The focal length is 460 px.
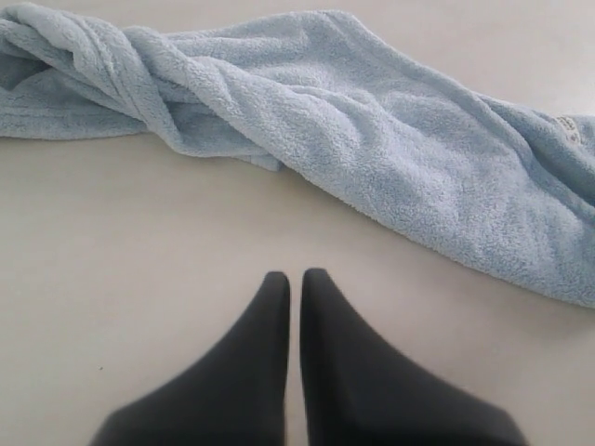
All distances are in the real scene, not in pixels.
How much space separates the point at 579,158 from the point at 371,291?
0.702 ft

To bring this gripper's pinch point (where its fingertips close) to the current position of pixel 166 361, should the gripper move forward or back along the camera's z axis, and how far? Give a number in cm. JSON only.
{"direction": "forward", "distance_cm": 15.8}

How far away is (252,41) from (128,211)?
206mm

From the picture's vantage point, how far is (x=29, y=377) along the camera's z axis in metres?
0.261

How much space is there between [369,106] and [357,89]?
0.037 m

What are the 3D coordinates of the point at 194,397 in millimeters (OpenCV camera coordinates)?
(-13, 26, 61)

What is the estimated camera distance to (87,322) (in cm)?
28.2

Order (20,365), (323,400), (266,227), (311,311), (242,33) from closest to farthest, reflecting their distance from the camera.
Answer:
(323,400)
(311,311)
(20,365)
(266,227)
(242,33)

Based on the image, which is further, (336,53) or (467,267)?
(336,53)

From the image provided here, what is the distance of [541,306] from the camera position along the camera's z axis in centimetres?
35.2

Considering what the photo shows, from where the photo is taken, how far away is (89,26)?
12.84 inches

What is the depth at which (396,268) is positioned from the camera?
34.6 centimetres

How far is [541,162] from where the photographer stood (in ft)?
1.328

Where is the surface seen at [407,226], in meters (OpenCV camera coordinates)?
(0.087, 0.019, 0.354)

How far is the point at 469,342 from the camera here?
1.062 ft

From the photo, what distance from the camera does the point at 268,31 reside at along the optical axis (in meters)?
0.451

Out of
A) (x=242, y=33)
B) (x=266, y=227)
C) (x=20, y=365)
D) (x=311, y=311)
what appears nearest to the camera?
(x=311, y=311)

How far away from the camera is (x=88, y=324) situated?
0.925ft

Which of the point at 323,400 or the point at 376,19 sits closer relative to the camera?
the point at 323,400

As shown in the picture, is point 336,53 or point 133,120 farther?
point 336,53

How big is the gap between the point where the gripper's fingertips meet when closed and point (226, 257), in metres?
0.210

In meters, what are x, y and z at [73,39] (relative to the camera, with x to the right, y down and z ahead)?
(-0.151, -0.111, 0.314)

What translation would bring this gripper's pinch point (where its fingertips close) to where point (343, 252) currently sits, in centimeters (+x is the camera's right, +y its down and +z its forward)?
(3.4, 0.6, 22.4)

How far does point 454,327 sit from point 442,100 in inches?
8.17

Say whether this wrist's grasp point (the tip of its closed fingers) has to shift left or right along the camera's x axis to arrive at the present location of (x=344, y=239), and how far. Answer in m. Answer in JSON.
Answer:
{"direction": "right", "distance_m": 0.036}

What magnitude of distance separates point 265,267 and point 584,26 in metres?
0.524

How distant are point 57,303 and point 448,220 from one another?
0.927 ft
